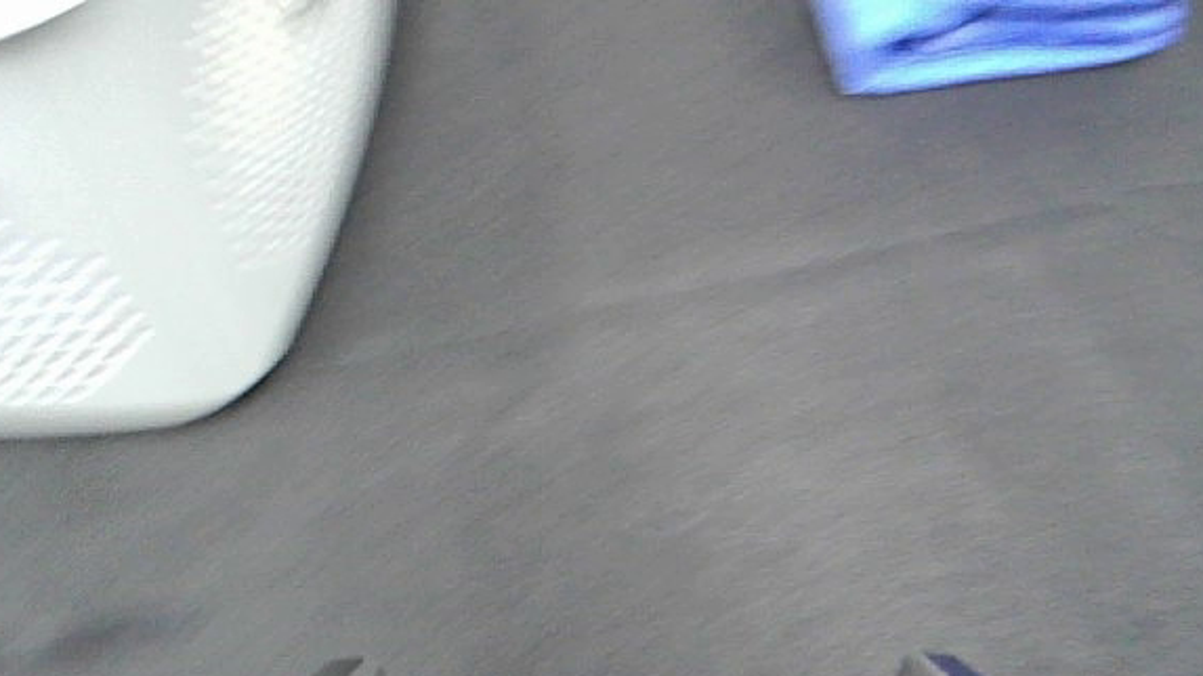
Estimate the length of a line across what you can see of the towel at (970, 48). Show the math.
True size ~ 17.4 cm
Edges: (821, 48), (1166, 48)
Apparent size = 1166 - 821 = 345 px
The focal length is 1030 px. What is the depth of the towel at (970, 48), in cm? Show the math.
Depth = focal length * true size / apparent size = 1030 * 17.4 / 345 = 51.9 cm
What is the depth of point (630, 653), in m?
0.37
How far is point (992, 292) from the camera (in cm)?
46.1
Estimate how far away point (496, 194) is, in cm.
48.9
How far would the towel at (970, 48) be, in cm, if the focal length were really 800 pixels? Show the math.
Depth = focal length * true size / apparent size = 800 * 17.4 / 345 = 40.3 cm
